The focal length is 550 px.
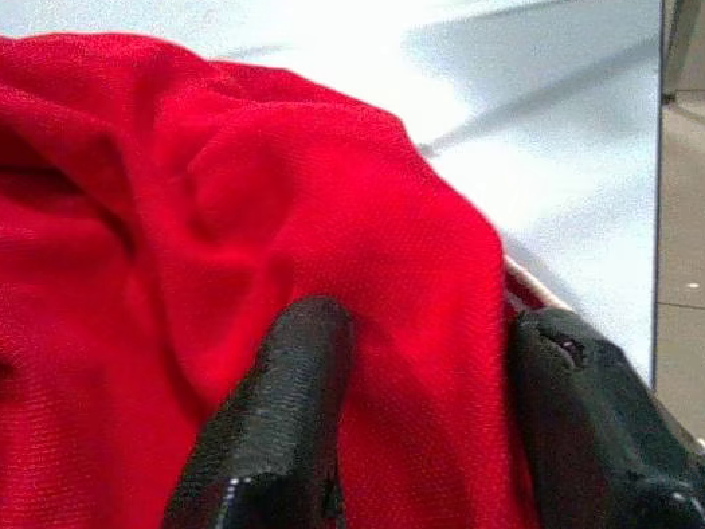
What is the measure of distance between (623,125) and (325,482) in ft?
0.491

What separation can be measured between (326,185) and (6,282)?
7.2 cm

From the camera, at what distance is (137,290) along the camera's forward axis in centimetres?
13.4

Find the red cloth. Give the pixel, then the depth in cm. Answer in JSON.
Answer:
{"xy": [151, 227], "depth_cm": 12.9}

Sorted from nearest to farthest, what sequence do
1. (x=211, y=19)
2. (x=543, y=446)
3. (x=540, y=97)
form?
(x=543, y=446) → (x=540, y=97) → (x=211, y=19)

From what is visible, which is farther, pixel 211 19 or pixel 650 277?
pixel 211 19

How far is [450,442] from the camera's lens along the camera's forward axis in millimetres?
85

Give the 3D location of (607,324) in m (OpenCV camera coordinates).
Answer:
(0.063, 0.015, 0.129)

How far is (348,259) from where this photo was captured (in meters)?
0.105

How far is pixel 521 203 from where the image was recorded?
15.9cm

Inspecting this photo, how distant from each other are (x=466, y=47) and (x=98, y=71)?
0.129 meters

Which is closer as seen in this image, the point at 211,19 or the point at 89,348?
the point at 89,348

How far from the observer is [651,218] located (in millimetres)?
146

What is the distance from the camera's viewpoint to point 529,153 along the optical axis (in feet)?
0.554

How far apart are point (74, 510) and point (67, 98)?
0.110 meters

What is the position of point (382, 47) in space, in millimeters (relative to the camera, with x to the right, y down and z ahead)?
(12, -87, 220)

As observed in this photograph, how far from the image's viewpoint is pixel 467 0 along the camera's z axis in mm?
224

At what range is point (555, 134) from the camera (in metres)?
0.171
